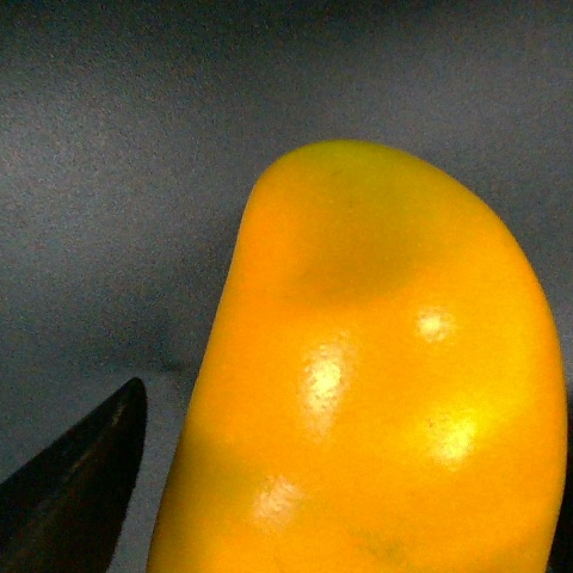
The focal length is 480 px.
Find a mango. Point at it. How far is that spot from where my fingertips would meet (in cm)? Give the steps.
Where the fingertips would meet: pixel (321, 399), depth ≈ 10.0 cm
Mango: pixel (380, 382), depth ≈ 6.3 cm
Forward = object depth - fingertip depth = 6.3 - 10.0 = -3.7 cm
Right of the fingertips ≈ 0.5 cm
Down from the fingertips ≈ -1.1 cm
Distance = √(forward² + right² + down²) = √((-3.7)² + 0.5² + (-1.1)²) = 3.9 cm
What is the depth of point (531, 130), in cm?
9.8
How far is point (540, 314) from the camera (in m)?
0.068
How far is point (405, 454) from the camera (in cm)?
6.1
